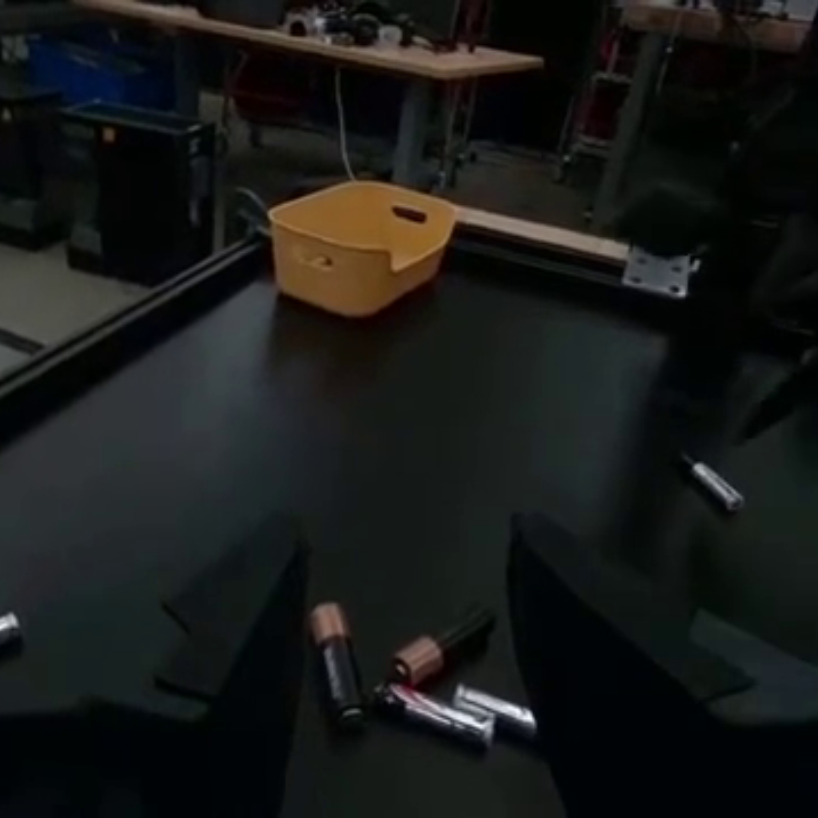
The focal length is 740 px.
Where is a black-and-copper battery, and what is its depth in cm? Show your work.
Pixel: (330, 624)
Endpoints: (324, 603), (352, 728)
Span in pixels = √((352 - 324)² + (728 - 603)²) = 128 px
Real span ≈ 4.9 cm
Depth = focal length × real span / span in pixels = 740 × 4.9 / 128 = 28.3 cm
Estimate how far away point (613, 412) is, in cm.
46.9
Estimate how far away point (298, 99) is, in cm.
337.9
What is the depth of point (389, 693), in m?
0.274
